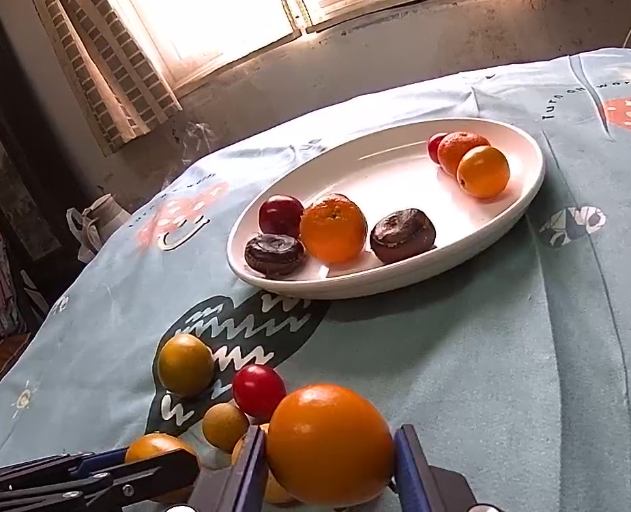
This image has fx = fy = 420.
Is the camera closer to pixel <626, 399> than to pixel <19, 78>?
yes

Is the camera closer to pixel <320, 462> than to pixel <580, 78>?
yes

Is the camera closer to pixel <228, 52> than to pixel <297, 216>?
no

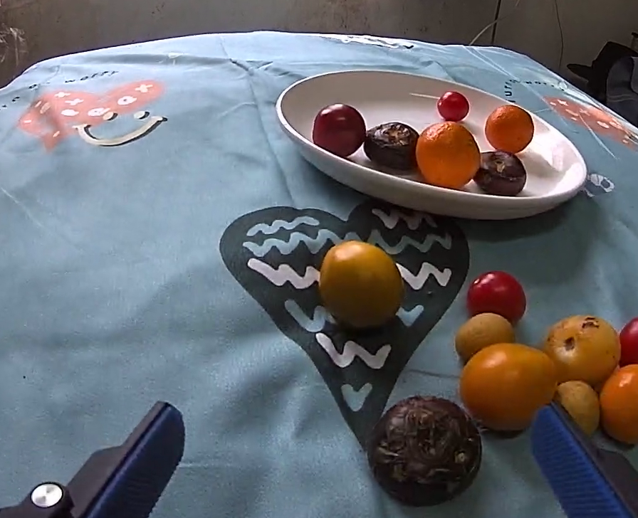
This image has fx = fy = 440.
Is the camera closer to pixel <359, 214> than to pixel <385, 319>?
no

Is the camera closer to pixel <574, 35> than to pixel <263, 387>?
no

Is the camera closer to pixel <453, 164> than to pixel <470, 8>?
yes

